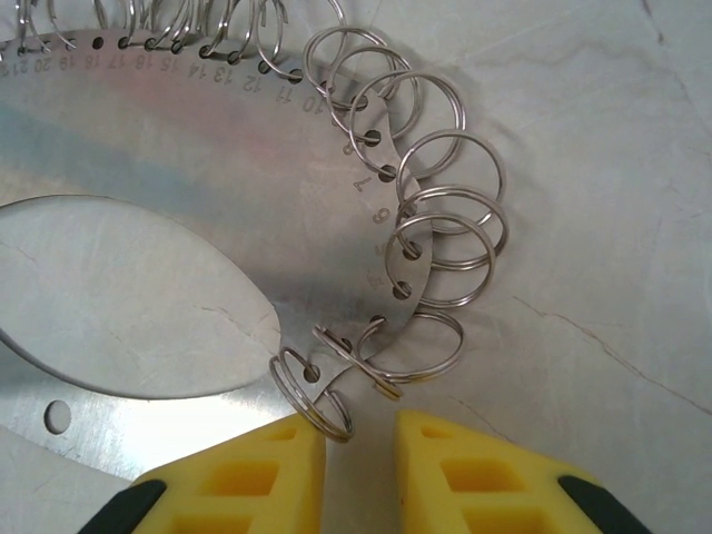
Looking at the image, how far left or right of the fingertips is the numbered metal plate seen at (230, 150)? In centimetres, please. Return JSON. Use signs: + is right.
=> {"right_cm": -3.4}
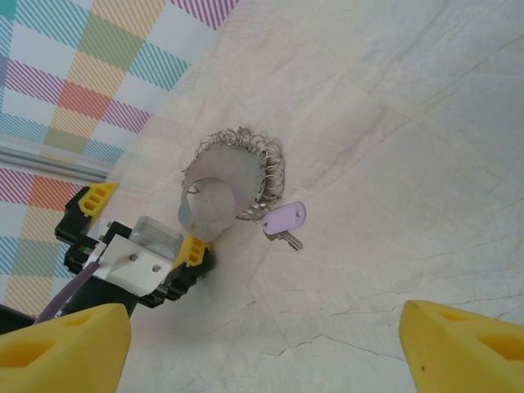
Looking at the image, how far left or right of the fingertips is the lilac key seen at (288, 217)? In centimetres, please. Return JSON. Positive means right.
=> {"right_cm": 2.5}
